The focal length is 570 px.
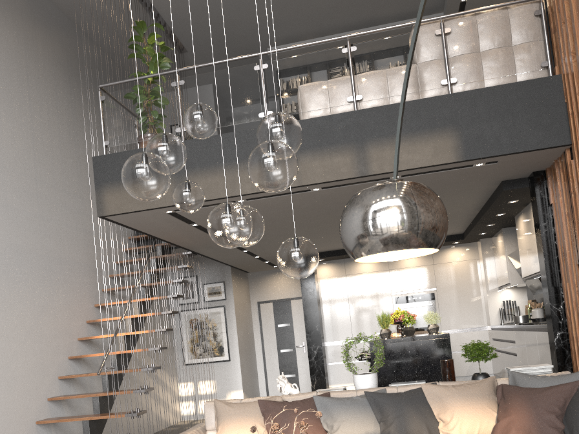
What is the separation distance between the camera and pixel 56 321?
654cm

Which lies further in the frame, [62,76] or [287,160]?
[62,76]

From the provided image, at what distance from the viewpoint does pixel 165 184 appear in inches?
109

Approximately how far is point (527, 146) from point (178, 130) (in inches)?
125

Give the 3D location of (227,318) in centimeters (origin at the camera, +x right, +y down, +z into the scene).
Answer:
(-110, 179, 985)

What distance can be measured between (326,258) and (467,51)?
4.79 m

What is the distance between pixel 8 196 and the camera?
6146mm

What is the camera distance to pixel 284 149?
2.62 m

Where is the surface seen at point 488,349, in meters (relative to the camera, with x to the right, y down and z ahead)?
(1.62, 1.07, 4.52)

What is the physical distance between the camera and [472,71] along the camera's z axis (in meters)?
5.25

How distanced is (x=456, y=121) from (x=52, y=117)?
496cm

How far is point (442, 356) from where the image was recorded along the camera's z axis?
245 inches

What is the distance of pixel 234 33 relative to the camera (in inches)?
360

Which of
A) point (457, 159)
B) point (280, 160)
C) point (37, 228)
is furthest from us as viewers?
point (37, 228)

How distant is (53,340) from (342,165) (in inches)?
154

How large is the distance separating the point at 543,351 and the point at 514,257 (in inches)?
88.0

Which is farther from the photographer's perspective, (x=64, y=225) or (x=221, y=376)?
(x=221, y=376)

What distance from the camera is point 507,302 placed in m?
8.84

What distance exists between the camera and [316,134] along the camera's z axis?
5.32m

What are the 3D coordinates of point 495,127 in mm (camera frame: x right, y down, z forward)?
(1755, -747, 5038)

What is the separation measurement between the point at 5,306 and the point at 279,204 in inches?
119

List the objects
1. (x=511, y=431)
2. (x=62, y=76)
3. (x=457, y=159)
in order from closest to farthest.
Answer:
(x=511, y=431), (x=457, y=159), (x=62, y=76)
